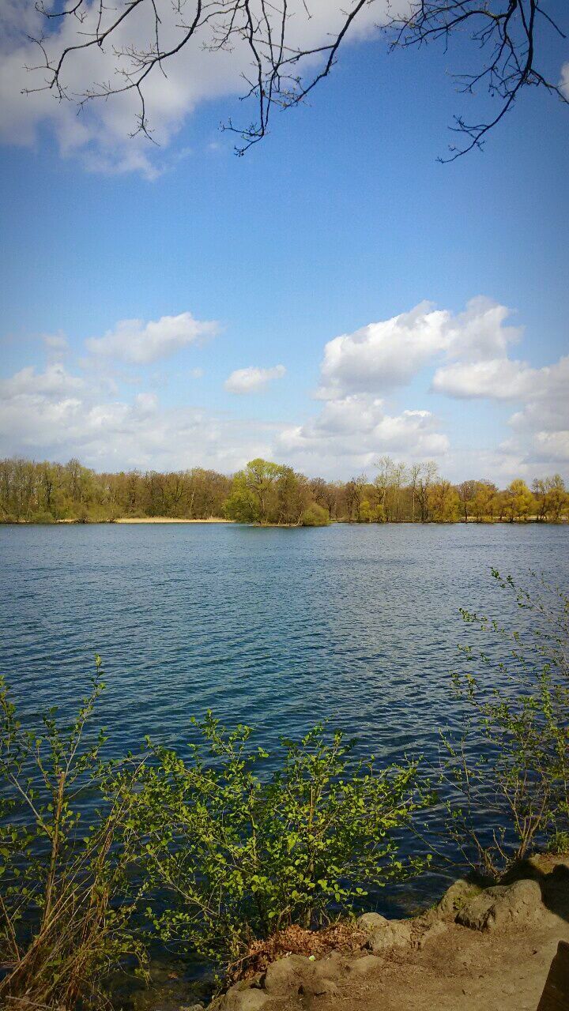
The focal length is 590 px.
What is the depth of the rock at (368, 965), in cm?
624.6
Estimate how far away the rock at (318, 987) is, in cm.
592.2
